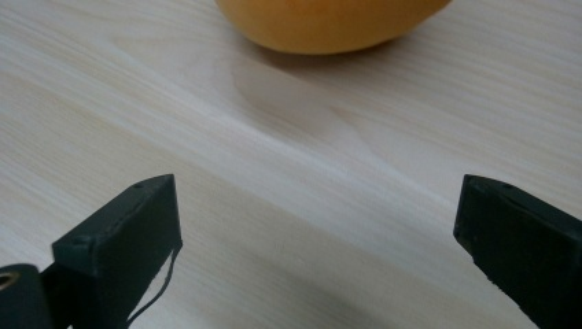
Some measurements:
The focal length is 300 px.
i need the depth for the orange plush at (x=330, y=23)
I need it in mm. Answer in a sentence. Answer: The distance from the camera to the orange plush at (x=330, y=23) is 149 millimetres.
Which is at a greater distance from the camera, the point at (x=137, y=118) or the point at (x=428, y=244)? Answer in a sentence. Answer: Checking the point at (x=137, y=118) against the point at (x=428, y=244), the farther from the camera turns out to be the point at (x=137, y=118).
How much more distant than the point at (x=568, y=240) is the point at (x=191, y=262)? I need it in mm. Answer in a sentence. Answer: Compared with the point at (x=568, y=240), the point at (x=191, y=262) is farther from the lens by 84 millimetres.
